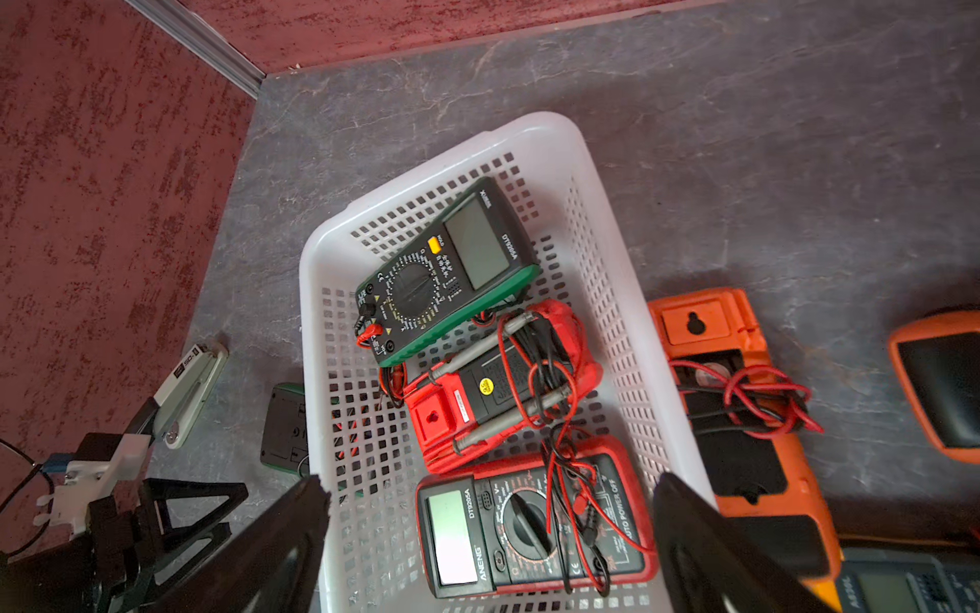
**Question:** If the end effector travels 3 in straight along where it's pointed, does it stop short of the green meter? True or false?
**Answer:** true

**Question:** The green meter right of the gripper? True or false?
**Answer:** false

